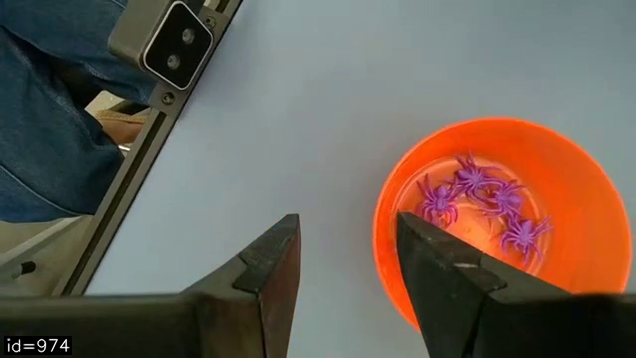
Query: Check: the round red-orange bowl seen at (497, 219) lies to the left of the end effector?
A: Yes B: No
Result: B
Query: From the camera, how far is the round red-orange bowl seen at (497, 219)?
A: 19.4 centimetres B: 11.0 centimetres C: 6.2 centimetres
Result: A
